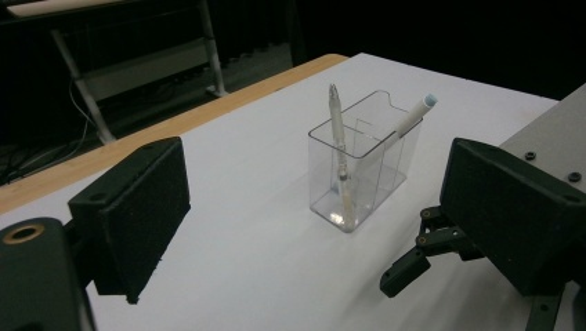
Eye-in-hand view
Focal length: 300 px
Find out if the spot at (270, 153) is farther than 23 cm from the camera Yes.
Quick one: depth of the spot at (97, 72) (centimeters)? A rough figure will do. 156
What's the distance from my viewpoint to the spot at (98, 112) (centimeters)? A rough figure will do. 156
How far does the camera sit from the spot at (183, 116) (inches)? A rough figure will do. 23
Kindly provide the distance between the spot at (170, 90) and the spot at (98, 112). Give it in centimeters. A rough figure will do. 74
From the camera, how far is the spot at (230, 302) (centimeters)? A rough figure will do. 27
